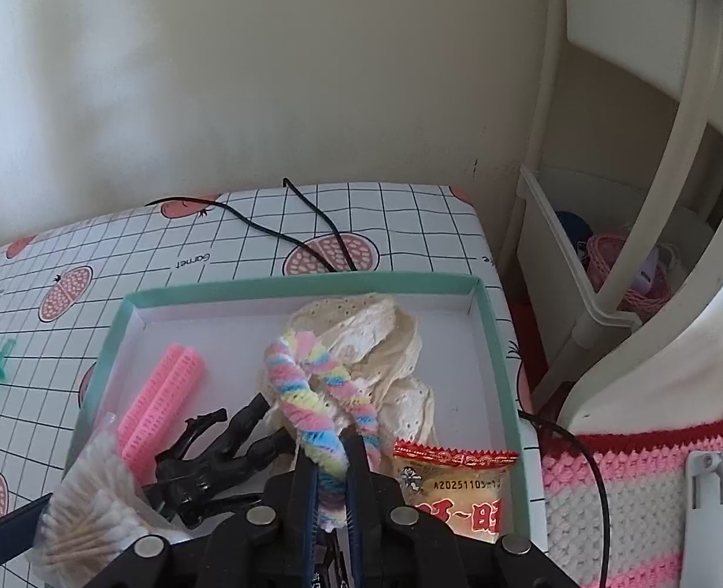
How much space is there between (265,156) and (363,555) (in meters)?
0.361

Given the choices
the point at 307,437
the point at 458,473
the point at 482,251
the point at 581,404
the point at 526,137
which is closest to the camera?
the point at 307,437

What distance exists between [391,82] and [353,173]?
10.5 centimetres

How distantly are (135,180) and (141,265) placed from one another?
0.161 metres

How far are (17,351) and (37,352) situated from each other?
3.1cm

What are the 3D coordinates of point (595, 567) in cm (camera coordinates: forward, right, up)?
(11.6, 12.6, -12.9)

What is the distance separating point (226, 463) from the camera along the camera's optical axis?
132 millimetres

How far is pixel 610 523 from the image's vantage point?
0.418 ft

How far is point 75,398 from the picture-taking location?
0.172 m

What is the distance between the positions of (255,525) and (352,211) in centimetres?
24.9

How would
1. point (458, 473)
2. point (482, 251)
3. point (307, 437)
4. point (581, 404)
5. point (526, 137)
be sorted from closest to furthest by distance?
point (307, 437) → point (458, 473) → point (581, 404) → point (482, 251) → point (526, 137)

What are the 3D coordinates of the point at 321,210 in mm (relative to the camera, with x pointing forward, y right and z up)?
(286, -31, 67)

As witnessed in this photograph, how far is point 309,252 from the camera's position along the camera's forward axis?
9.85 inches

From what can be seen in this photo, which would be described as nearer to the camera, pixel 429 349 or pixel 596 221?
pixel 429 349

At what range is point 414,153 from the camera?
1.141 feet

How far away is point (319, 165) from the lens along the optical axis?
0.356m

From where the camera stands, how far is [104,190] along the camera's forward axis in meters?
0.338

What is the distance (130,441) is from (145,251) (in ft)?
0.589

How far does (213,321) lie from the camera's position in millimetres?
202

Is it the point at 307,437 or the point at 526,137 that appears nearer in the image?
the point at 307,437

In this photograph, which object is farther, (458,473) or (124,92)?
(124,92)

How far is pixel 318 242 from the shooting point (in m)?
0.258

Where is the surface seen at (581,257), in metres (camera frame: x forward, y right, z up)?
(0.296, 0.207, 0.042)
